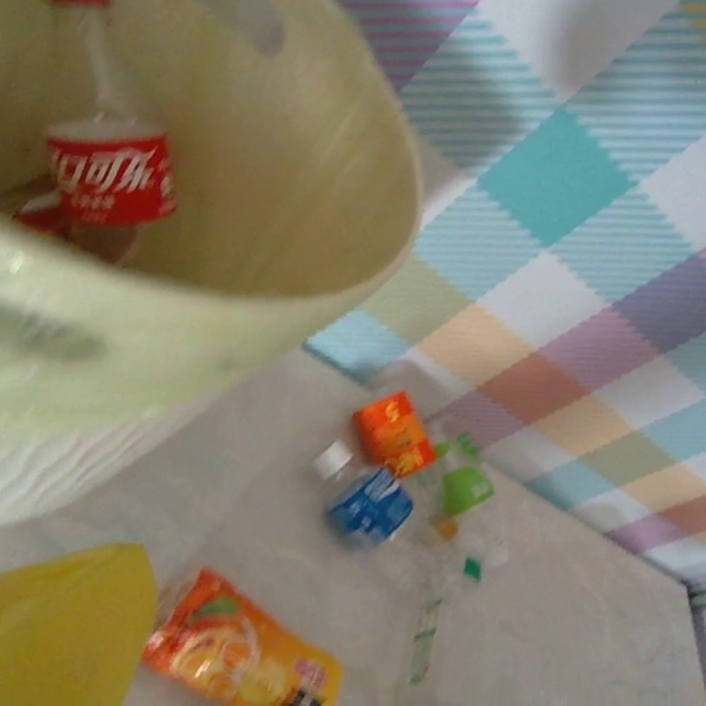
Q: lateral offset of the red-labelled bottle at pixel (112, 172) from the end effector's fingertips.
0.176 metres to the left

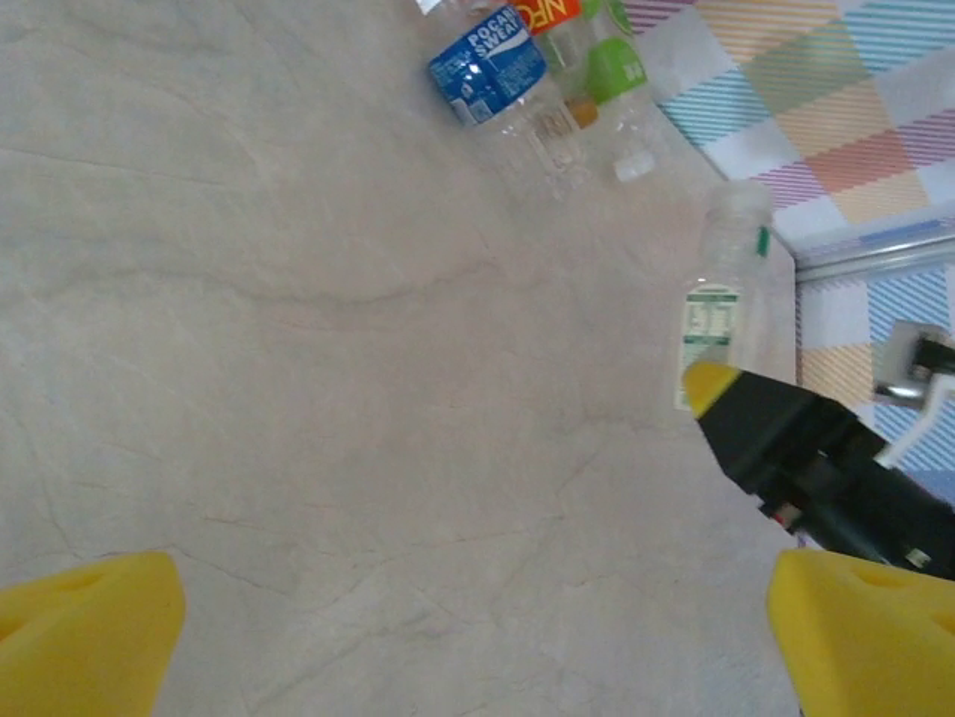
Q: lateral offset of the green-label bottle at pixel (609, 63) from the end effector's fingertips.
0.107 metres to the right

